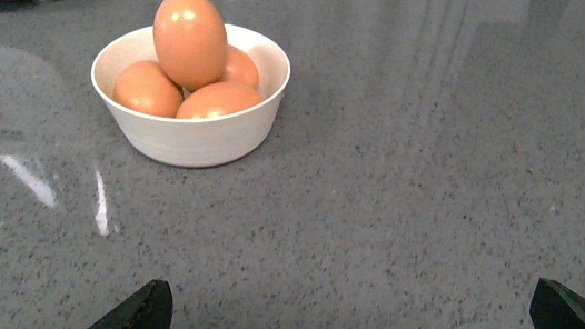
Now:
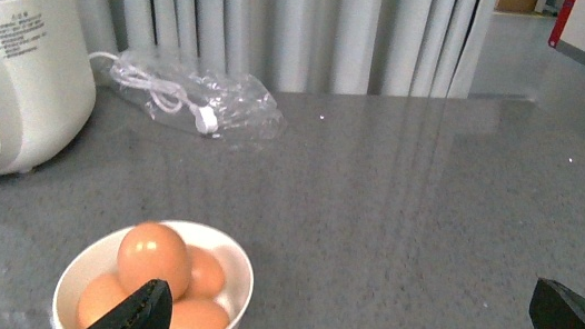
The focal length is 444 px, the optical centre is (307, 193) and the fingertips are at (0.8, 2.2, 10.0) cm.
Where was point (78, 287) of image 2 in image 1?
[114, 69]
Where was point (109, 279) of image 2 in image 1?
[145, 64]
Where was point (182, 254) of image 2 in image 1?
[221, 31]
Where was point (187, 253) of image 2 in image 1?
[224, 34]
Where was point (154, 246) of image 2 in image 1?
[191, 15]
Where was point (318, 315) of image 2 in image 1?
[352, 121]
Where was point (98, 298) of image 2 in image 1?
[135, 77]
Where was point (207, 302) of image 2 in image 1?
[244, 86]
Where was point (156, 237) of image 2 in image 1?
[192, 5]
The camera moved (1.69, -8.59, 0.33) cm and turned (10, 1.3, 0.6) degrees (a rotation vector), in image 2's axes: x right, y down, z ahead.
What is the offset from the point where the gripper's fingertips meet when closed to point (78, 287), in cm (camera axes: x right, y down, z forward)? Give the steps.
Match in image 1: (114, 69)
Lens distortion: small
With the camera's turn undone = (114, 69) rotated by (-10, -1.3, -0.6) degrees = (107, 151)
Disparity in y = 151 - 287 = -136 px
Pixels from centre = 151 - 193 = -42 px
Depth = (focal length * move down - pixels from centre * move ahead) / disparity = (444 * (-8.59) - (-42) * 0.33) / (-136) = (-3813.96 - (-13.86)) / (-136) = -3800.1 / (-136) = 27.9 cm
Right of the camera: about -14.6 cm
Down from the camera: about 6.0 cm
From the fingertips = (right, down, depth) - fingertips = (-14.6, 6.0, 27.9) - (0.8, 2.2, 10.0) = (-15.4, 3.8, 17.9) cm
If I closed now, would that point be between the fingertips? no
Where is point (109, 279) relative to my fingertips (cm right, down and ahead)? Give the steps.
Match in image 1: (145, 64)
Lens distortion: small
With the camera's turn undone = (145, 64) rotated by (-10, -1.3, -0.6) degrees = (138, 146)
Disparity in y = 146 - 279 = -133 px
Pixels from centre = 146 - 193 = -47 px
Depth = (focal length * move down - pixels from centre * move ahead) / disparity = (444 * (-8.59) - (-47) * 0.33) / (-133) = (-3813.96 - (-15.51)) / (-133) = -3798.45 / (-133) = 28.6 cm
Right of the camera = (x - centre x) * depth / focal length = (109 - 307) * 28.6 / 444 = -12.8 cm
Down from the camera = (y - centre y) * depth / focal length = (279 - 193) * 28.6 / 444 = 5.5 cm
From the fingertips = (right, down, depth) - fingertips = (-12.8, 5.5, 28.6) - (0.8, 2.2, 10.0) = (-13.6, 3.3, 18.6) cm
If I closed now, would that point be between the fingertips? no
